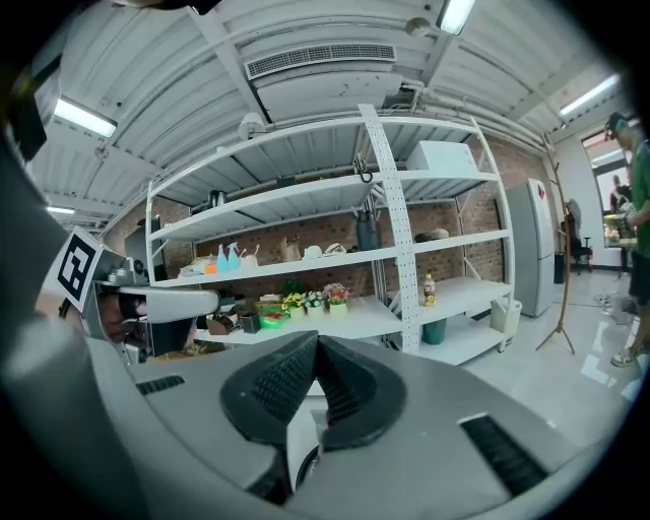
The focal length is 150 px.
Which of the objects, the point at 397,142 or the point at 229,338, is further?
the point at 397,142

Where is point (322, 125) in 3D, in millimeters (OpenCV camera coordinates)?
(12, -823, 770)

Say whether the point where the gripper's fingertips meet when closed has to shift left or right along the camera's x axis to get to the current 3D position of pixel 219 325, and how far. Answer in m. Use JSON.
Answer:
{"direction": "left", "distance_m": 0.664}

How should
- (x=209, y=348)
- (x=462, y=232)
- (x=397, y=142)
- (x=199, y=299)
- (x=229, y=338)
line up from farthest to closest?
(x=462, y=232) > (x=209, y=348) > (x=397, y=142) > (x=229, y=338) > (x=199, y=299)

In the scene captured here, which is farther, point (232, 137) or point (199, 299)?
point (232, 137)

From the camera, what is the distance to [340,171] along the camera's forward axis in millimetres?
1371

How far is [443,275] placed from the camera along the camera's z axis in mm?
1380

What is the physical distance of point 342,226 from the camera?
4.717 ft

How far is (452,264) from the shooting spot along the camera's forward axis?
4.484 feet

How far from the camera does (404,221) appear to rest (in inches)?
29.96

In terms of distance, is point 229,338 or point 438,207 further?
point 438,207

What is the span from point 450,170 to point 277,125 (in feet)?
5.377

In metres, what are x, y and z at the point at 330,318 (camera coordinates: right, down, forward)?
(0.069, 0.406, 1.023)

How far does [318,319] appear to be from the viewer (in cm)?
103.8

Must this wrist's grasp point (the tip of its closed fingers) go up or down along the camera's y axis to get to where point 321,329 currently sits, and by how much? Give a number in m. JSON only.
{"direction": "down", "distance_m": 0.371}

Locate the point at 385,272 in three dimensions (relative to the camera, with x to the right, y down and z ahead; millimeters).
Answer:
(628, 127, 1425)

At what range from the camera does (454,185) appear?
939 millimetres

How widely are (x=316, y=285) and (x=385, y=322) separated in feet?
2.593

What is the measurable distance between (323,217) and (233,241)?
3.271 feet

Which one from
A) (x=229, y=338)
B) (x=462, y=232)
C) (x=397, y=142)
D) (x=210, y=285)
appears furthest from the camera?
(x=210, y=285)

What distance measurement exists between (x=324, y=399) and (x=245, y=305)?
0.997 meters

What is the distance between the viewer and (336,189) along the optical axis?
829mm

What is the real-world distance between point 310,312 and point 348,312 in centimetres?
28.2

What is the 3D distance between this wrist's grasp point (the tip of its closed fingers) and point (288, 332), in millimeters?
914

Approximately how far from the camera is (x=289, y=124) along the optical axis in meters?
1.315

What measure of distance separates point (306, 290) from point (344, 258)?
824 mm

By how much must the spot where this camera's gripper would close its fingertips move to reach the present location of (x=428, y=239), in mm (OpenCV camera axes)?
(637, -173, 687)
